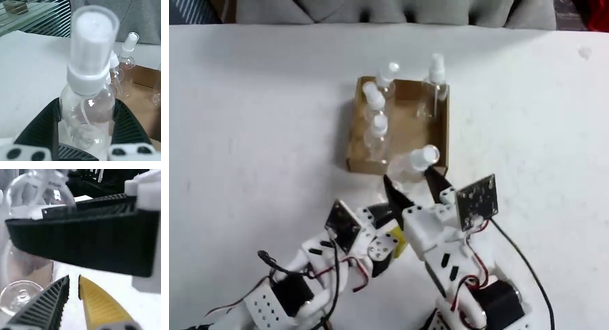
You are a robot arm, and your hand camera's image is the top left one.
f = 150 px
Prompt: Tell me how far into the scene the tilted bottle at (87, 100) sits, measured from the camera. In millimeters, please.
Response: 113 mm

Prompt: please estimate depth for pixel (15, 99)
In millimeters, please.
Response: 393 mm

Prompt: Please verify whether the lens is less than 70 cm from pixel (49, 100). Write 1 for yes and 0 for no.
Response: 1

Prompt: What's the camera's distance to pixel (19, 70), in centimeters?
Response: 48.4 cm

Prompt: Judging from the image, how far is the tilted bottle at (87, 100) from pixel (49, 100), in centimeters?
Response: 27.2 cm

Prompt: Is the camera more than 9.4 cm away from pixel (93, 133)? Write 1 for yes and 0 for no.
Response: 1

